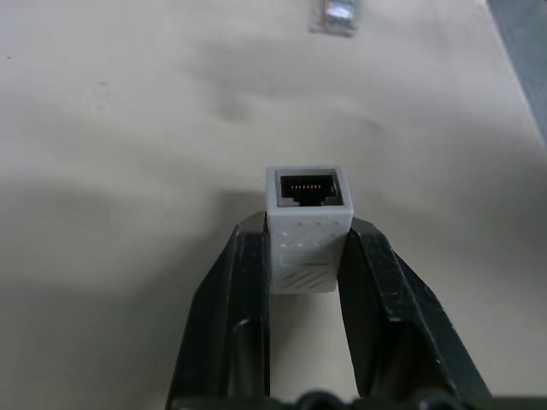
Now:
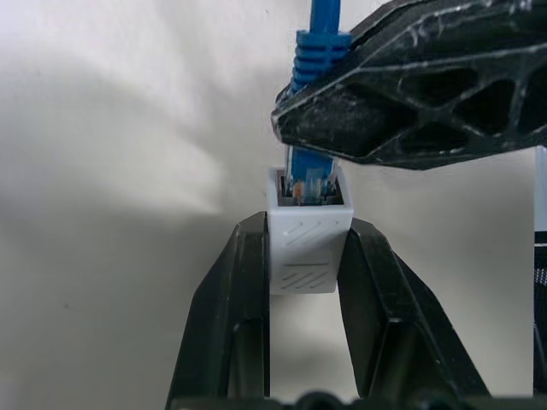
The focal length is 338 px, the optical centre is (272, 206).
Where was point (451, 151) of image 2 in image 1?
moved
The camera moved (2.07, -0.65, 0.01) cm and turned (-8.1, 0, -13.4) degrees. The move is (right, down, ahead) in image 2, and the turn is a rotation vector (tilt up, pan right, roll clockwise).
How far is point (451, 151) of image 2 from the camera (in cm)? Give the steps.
Match in image 1: it moved, so can't triangulate
Estimated depth ≈ 6.1 cm
